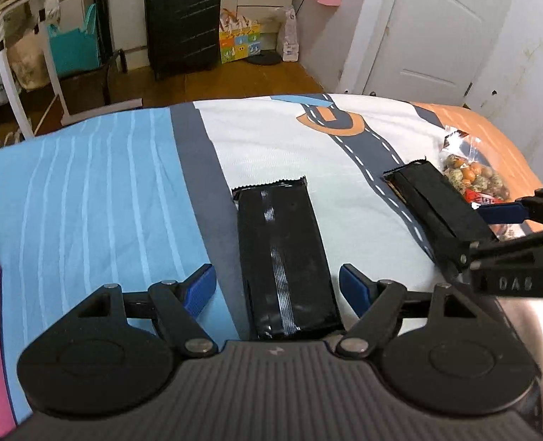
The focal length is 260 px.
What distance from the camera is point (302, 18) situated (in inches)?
45.99

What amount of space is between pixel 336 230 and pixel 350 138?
0.12 m

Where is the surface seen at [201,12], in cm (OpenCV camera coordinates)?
(-32.7, -93.6, 90.0)

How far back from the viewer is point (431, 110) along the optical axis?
0.35 meters

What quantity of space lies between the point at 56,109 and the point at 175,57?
0.62m

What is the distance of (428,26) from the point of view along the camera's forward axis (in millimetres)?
808

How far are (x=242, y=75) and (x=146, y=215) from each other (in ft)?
4.12

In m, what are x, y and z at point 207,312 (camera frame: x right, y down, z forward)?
(-0.040, 0.057, 0.155)

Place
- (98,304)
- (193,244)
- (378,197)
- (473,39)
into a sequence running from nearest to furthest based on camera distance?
(98,304)
(193,244)
(378,197)
(473,39)

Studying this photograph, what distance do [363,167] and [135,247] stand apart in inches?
8.28

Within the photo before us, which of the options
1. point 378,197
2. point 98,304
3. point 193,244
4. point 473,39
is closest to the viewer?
point 98,304

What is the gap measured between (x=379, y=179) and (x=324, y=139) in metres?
0.07

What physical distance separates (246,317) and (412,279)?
4.80 inches

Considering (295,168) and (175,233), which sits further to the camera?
(295,168)

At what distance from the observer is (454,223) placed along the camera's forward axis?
0.17m

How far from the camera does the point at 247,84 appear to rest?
1153 millimetres

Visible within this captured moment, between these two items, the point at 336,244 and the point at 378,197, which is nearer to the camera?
the point at 336,244

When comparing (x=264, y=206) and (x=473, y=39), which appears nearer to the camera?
(x=264, y=206)

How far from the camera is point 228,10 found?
111.3 cm

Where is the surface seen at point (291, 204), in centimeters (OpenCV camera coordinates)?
(1.5, -1.2, 19.1)

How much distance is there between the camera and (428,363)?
47 mm

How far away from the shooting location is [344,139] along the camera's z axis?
0.27m

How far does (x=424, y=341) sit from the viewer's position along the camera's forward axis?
5.5 centimetres
